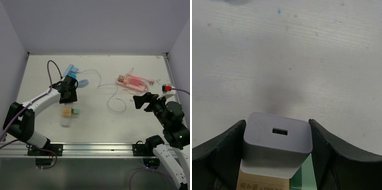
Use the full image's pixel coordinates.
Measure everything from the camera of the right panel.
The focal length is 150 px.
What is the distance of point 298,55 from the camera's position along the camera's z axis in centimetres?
18.0

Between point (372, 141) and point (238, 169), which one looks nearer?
point (238, 169)

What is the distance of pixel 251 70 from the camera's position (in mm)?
183

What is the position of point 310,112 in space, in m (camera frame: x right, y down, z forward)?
(0.031, 0.023, 0.204)

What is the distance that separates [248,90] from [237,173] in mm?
100

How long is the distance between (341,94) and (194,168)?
17.6cm

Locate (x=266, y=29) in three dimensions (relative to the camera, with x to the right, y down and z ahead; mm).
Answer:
(-23, -71, 169)

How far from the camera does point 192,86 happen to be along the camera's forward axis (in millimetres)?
186

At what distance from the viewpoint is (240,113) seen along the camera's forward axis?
0.200 meters

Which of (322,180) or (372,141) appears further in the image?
(372,141)

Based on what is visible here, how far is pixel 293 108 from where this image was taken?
7.92 inches

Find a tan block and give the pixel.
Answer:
(260, 184)

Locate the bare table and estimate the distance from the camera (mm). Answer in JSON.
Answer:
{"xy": [284, 59], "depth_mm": 180}

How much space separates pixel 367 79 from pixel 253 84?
142 mm

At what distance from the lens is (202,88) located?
187 millimetres

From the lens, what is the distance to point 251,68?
0.182m

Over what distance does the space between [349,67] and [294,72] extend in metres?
0.068

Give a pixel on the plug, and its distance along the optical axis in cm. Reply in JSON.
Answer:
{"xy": [278, 147], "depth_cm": 10.7}

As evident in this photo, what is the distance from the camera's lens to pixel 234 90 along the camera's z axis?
0.190 m

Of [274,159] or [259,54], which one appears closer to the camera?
[274,159]
